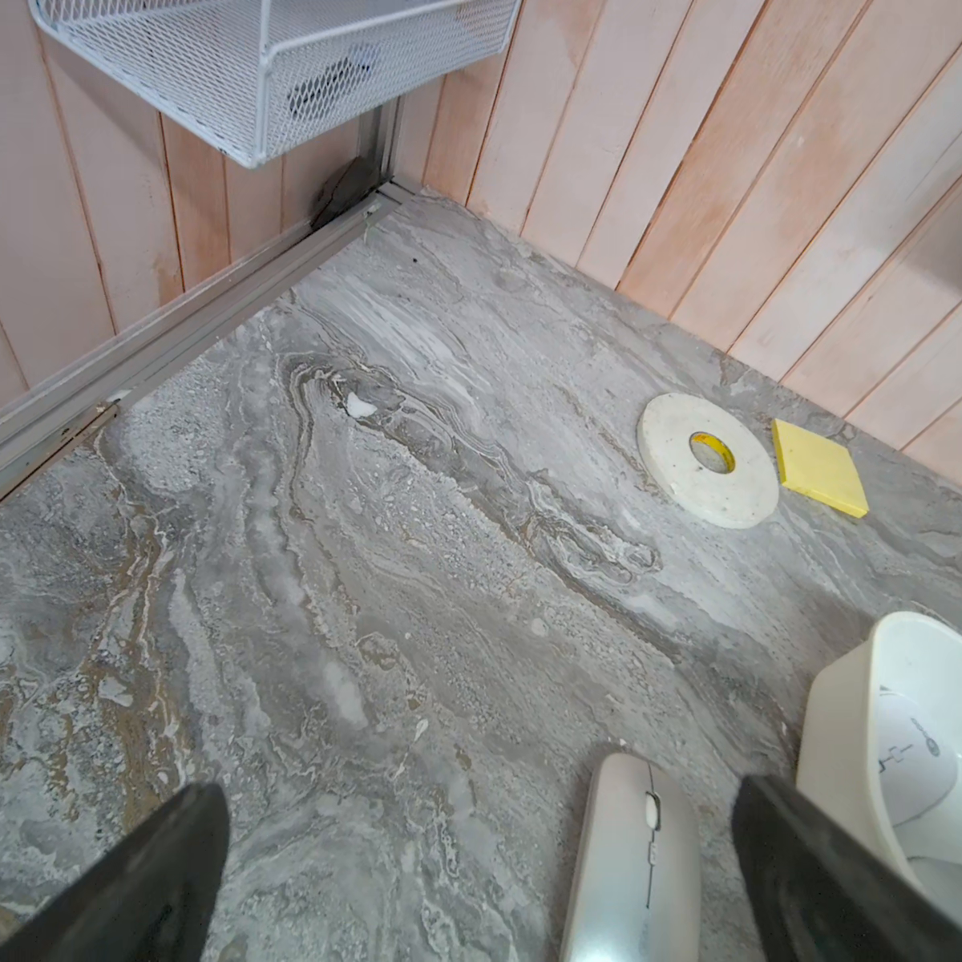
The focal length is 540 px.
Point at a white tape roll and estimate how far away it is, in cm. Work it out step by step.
Position in the image: (727, 492)
Edges: (649, 403), (764, 518)
Span in pixels = √((764 − 649)² + (518 − 403)²) = 163 px
Real span ≈ 12.1 cm
Depth = focal length × real span ÷ span in pixels = 540 × 12.1 ÷ 163 = 40.1 cm
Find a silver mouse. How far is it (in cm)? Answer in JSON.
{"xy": [636, 893], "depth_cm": 22.1}
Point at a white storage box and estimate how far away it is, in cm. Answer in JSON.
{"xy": [262, 71], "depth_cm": 21.5}
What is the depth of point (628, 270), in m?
0.554
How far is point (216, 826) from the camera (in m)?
0.093
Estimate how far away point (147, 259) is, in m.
0.390
